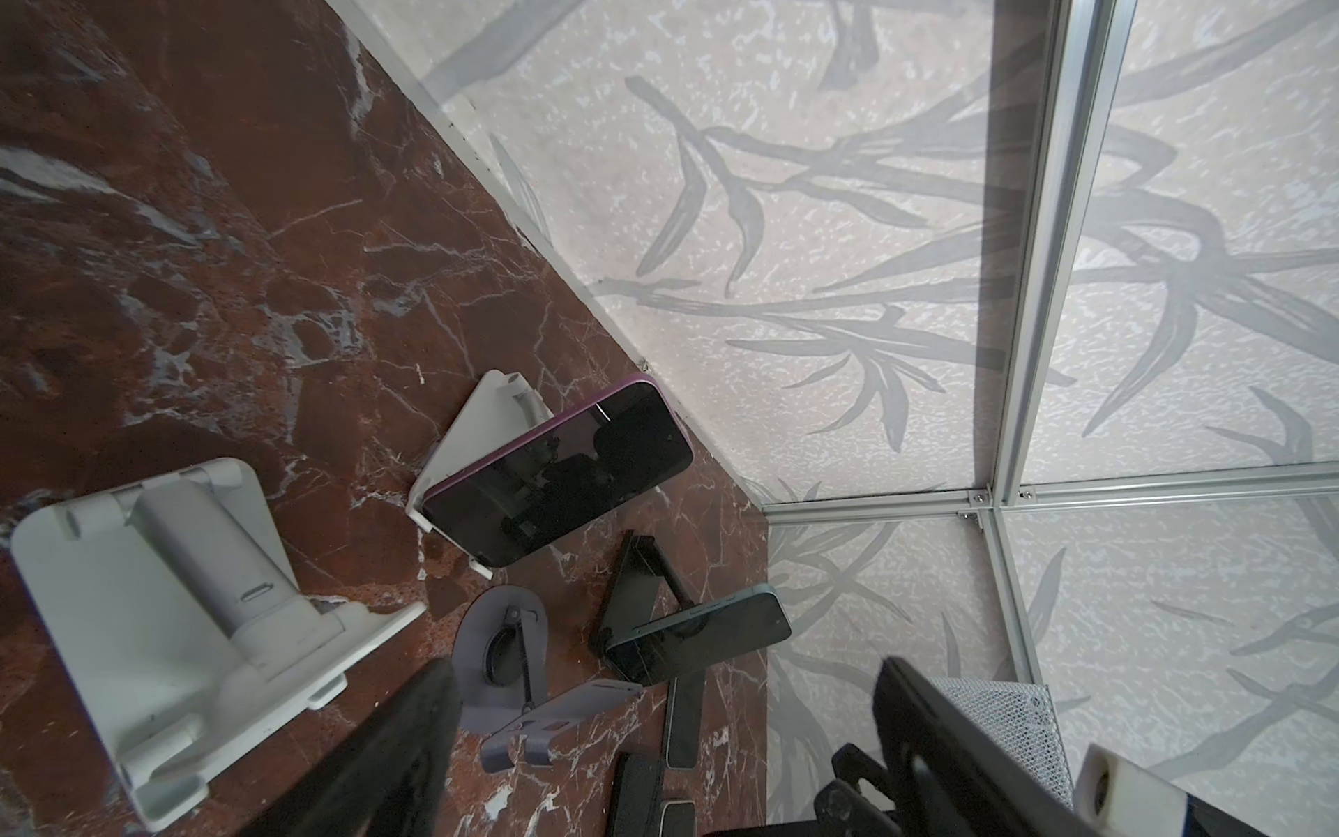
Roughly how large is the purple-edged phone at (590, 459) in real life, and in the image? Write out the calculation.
True span ≈ 14.5 cm
Opposite edges: (447, 536), (673, 415)
Span in pixels = √((673 - 447)² + (536 - 415)²) = 256 px
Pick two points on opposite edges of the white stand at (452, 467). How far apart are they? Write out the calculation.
True span ≈ 11.3 cm
Opposite edges: (409, 516), (528, 384)
Span in pixels = √((528 - 409)² + (516 - 384)²) = 178 px
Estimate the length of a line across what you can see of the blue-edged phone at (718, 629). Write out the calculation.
True span ≈ 14.7 cm
Opposite edges: (614, 666), (782, 608)
Span in pixels = √((782 - 614)² + (666 - 608)²) = 178 px
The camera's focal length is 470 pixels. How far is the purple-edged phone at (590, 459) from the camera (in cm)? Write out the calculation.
Distance = focal length · true span / span in pixels = 470 · 14.5 / 256 = 26.6 cm
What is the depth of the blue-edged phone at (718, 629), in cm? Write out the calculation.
Distance = focal length · true span / span in pixels = 470 · 14.7 / 178 = 38.8 cm
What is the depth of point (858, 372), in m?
0.576
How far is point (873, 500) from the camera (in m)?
0.853
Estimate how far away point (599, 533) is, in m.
0.430
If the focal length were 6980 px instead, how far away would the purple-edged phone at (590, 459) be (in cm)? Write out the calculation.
Distance = focal length · true span / span in pixels = 6980 · 14.5 / 256 = 395.4 cm
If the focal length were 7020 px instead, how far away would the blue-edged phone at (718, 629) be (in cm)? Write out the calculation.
Distance = focal length · true span / span in pixels = 7020 · 14.7 / 178 = 579.7 cm
